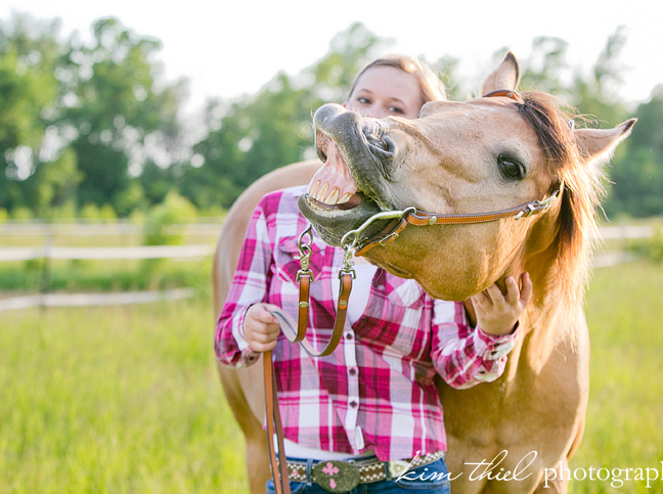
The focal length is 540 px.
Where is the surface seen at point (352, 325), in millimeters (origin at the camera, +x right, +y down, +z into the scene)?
(66, 245, 1716)

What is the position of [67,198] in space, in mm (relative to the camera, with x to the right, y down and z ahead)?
(-14347, -2692, 29108)

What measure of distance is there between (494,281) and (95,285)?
12110mm

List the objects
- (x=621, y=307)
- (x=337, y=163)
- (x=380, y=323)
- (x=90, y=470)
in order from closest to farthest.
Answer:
(x=337, y=163) < (x=380, y=323) < (x=90, y=470) < (x=621, y=307)

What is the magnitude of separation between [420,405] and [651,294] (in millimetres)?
9593

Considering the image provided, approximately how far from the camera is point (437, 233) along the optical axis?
130 cm

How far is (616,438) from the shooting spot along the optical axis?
13.2ft

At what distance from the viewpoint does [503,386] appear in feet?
6.04

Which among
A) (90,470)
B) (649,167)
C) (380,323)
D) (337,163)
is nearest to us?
(337,163)

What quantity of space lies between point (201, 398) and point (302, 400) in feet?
10.0

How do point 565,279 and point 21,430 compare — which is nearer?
point 565,279

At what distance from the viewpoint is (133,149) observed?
3250 cm

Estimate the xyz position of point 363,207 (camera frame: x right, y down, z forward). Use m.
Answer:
(0.07, -0.09, 1.22)

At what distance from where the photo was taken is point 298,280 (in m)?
1.58

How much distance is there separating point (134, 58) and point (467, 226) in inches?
1352

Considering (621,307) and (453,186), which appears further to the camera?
(621,307)

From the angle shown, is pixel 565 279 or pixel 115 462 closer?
pixel 565 279

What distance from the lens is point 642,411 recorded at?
4488 mm

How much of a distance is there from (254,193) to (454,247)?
6.66 feet

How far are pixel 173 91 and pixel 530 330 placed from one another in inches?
1430

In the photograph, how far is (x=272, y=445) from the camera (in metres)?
1.70

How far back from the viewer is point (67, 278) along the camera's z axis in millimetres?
12629

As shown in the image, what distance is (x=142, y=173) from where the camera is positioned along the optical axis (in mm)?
31574
